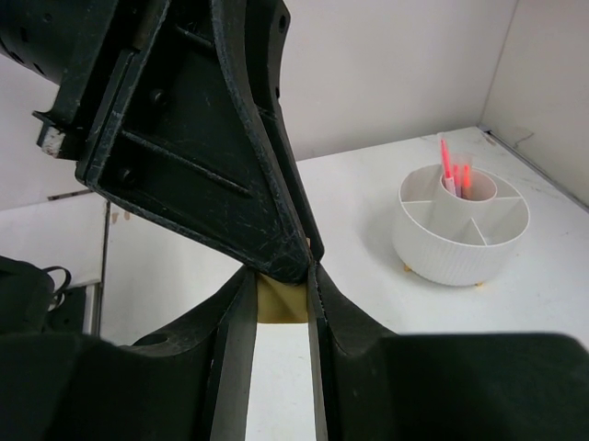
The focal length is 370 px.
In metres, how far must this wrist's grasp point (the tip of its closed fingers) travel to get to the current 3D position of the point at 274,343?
0.28

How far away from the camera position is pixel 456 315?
0.43 meters

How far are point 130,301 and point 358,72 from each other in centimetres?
49.3

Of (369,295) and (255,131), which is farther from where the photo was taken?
(369,295)

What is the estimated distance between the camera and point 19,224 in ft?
1.80

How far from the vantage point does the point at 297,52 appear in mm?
550

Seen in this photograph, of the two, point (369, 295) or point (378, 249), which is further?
point (378, 249)

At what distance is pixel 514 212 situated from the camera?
16.79 inches

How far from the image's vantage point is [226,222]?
0.444 ft

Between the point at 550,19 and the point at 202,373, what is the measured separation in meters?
0.74

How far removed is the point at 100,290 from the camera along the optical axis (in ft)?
1.53

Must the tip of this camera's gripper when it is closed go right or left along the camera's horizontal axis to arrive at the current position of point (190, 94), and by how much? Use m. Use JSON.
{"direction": "left", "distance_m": 0.033}

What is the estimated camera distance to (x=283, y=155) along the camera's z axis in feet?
0.49

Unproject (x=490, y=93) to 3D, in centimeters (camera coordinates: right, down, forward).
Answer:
(38.5, -25.8, 71.6)

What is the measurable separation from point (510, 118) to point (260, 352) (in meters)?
0.63

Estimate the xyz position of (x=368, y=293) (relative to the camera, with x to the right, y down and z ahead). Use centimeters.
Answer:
(9.0, 8.8, 45.1)

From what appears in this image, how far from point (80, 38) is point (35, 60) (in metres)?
0.04

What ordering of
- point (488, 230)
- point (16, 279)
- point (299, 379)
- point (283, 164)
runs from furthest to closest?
point (488, 230) > point (299, 379) > point (16, 279) > point (283, 164)

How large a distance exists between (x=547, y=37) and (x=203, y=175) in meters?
0.68

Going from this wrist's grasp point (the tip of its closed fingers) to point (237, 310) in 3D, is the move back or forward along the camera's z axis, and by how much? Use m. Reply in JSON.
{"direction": "back", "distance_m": 0.052}

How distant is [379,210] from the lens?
21.92 inches

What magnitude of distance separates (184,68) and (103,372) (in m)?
0.12

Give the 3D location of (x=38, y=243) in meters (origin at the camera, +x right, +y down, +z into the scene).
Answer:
(-0.372, 0.029, 0.519)

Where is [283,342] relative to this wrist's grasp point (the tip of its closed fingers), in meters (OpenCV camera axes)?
(-0.009, 0.115, 0.259)

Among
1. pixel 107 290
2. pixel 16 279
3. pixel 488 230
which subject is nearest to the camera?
pixel 16 279

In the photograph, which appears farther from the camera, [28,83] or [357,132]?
[357,132]

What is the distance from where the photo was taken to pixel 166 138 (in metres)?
0.13
